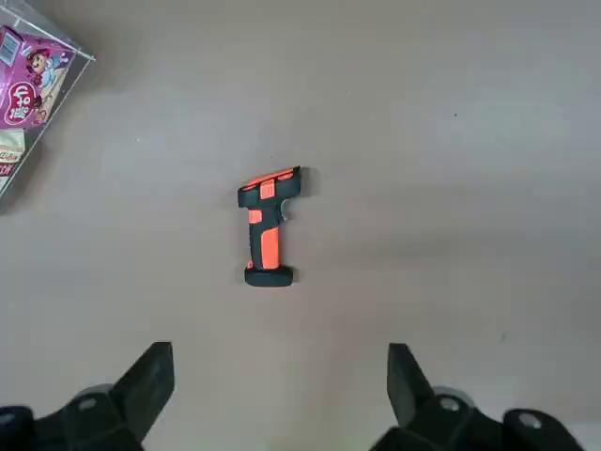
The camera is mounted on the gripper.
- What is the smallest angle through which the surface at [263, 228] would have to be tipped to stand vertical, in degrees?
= 81
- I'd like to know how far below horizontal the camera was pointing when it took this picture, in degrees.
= 81
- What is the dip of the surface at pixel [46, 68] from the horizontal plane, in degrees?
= 51
